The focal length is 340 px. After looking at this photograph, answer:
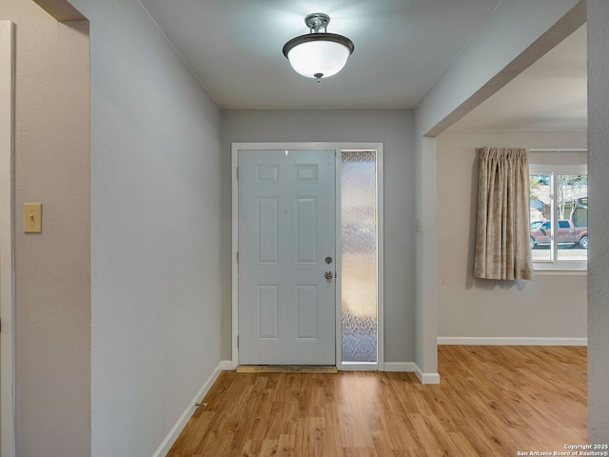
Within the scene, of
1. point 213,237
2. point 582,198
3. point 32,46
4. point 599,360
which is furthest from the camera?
point 582,198

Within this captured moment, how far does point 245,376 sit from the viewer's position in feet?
10.6

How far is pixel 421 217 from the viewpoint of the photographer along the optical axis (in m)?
3.16

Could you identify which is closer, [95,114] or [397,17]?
[95,114]

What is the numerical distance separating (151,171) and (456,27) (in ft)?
6.39

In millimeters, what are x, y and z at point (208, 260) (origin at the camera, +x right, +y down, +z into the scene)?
(-842, 281, 3004)

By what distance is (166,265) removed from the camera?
2.15 m

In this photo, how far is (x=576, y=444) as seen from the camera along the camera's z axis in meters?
2.21

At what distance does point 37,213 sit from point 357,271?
2.67 meters

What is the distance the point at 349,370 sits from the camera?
335cm

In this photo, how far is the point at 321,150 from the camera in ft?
11.1

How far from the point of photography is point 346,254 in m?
3.44

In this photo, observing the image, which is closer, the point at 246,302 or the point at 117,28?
the point at 117,28

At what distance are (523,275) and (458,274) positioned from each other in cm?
72

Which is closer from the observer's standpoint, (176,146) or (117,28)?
(117,28)

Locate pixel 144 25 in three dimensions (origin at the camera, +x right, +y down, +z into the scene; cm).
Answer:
(-86, -109, 183)

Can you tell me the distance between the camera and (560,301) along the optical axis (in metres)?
4.10

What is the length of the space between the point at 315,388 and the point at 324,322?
24.8 inches

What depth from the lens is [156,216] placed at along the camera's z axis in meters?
2.01

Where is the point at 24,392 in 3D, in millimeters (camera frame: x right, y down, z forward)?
(-1139, 667, 1387)

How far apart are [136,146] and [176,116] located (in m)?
0.61

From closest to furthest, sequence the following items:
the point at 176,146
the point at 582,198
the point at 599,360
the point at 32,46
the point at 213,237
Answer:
the point at 599,360, the point at 32,46, the point at 176,146, the point at 213,237, the point at 582,198

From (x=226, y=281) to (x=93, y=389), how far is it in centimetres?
202
